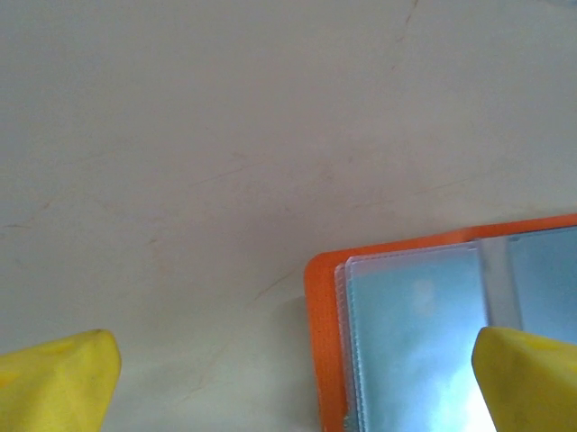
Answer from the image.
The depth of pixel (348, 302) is 10.6 centimetres.
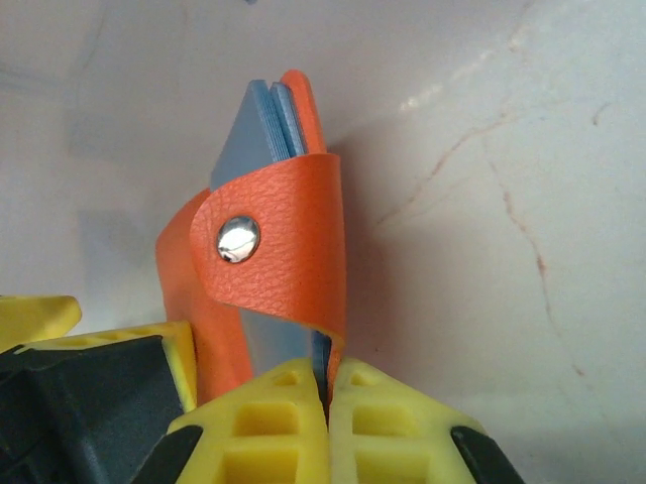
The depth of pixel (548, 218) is 8.5 centimetres.
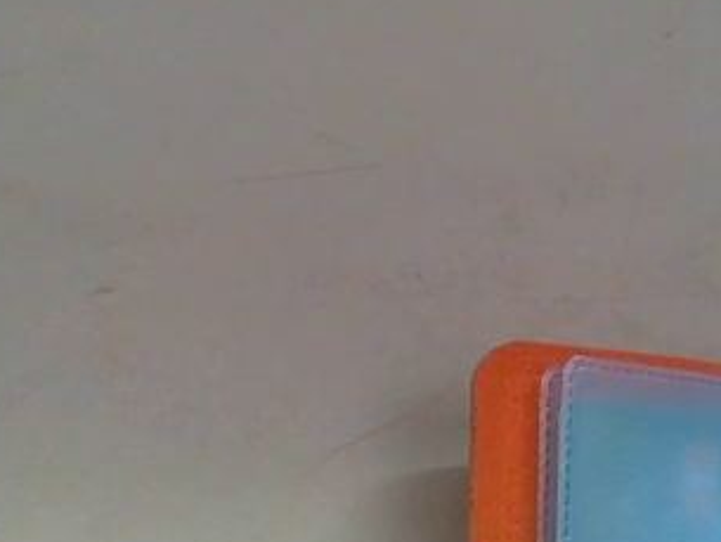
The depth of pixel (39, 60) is 16.0 centimetres.
